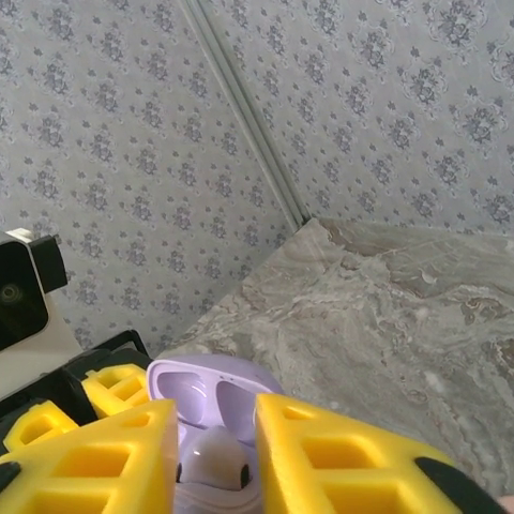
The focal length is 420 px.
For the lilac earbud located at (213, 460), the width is 0.6 in.
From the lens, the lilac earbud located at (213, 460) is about 3.8 in away.
